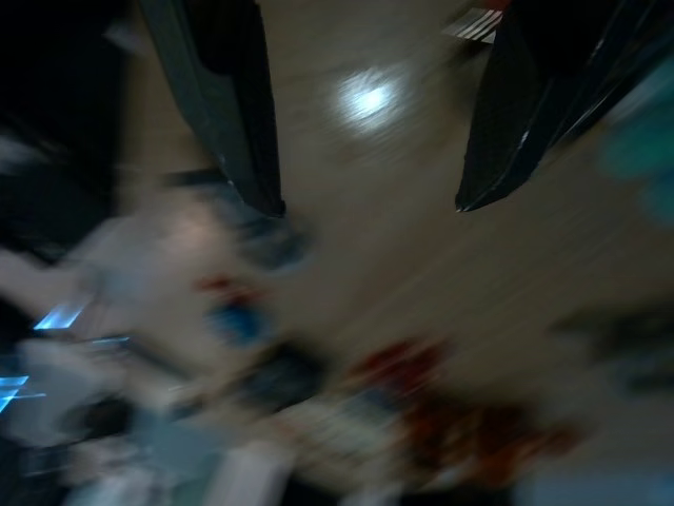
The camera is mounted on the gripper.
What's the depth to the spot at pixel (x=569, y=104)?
7.0 cm
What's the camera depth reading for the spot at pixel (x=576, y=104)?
7.0 cm
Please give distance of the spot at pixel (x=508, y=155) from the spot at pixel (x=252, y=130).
4.9 cm
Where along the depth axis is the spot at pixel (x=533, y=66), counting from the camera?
6.9 cm
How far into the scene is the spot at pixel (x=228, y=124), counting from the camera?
7.3 cm
